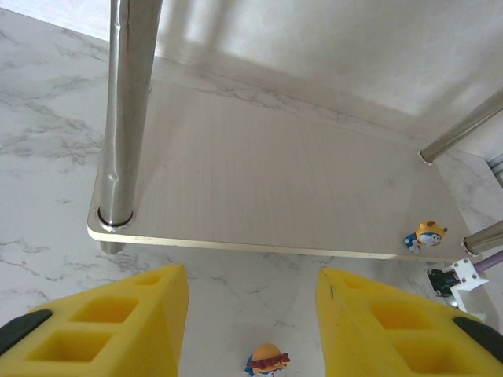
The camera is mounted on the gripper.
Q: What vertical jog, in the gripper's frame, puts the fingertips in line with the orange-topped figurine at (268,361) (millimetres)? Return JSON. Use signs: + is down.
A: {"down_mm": 188}
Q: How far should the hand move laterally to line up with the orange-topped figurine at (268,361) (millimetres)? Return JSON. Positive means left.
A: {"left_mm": -13}
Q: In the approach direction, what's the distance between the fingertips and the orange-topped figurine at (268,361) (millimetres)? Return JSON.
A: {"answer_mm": 87}
